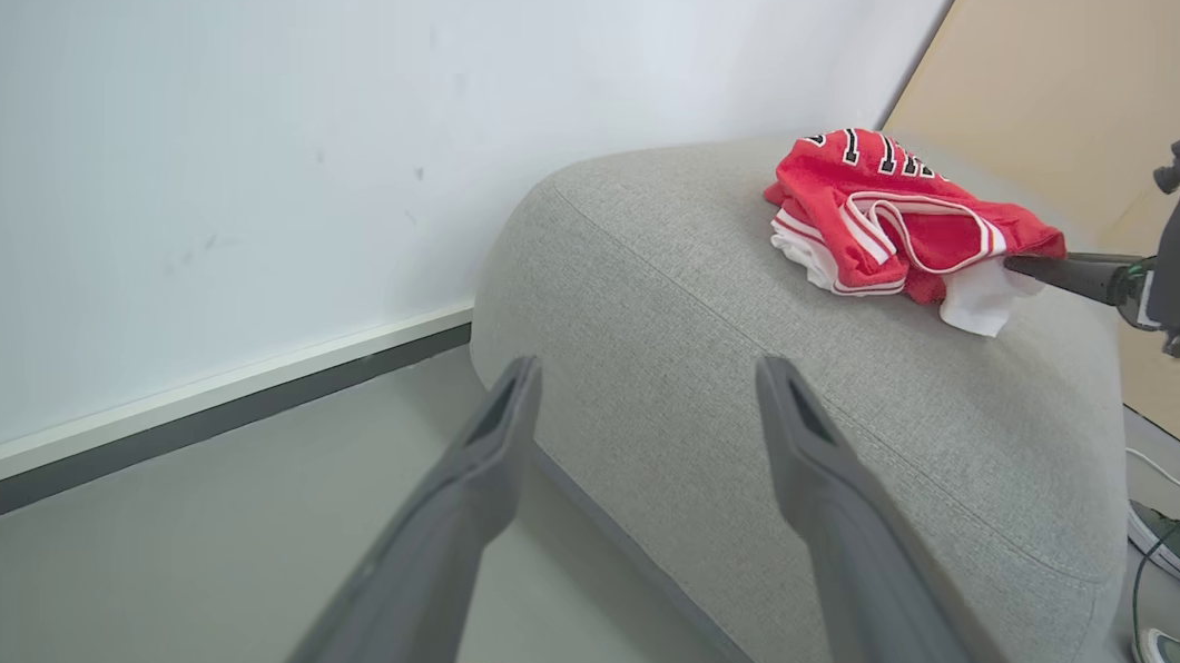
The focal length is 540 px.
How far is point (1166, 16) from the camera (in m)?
1.04
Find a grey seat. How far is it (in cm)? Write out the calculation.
Pixel: (640, 288)
Endpoints: (485, 267), (1116, 602)
Size in pixels = sqrt((1116 - 485)^2 + (602 - 267)^2) = 714 px
Real size ≈ 50.3 cm
Depth = focal length * real size / size in pixels = 540 * 50.3 / 714 = 38.0 cm
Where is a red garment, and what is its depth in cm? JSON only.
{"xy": [903, 227], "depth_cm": 39.2}
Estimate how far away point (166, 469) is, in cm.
46.0
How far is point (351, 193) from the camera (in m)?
0.46
